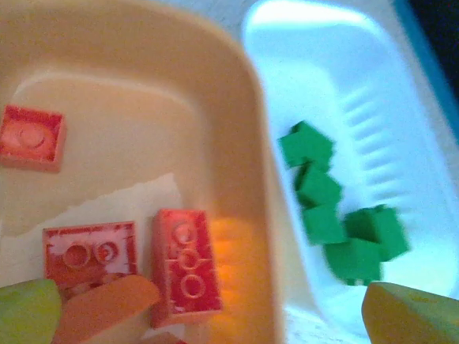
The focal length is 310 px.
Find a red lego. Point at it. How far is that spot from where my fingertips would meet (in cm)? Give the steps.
Where the fingertips would meet: pixel (210, 296), depth ≈ 9.3 cm
Red lego: pixel (184, 270), depth ≈ 17.6 cm
Forward = object depth - fingertip depth = 17.6 - 9.3 = 8.3 cm
Right of the fingertips ≈ -1.4 cm
Down from the fingertips ≈ 1.6 cm
Distance = sqrt(forward^2 + right^2 + down^2) = sqrt(8.3^2 + (-1.4)^2 + 1.6^2) = 8.6 cm
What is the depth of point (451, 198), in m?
0.242
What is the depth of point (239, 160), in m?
0.199
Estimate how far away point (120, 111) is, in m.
0.216
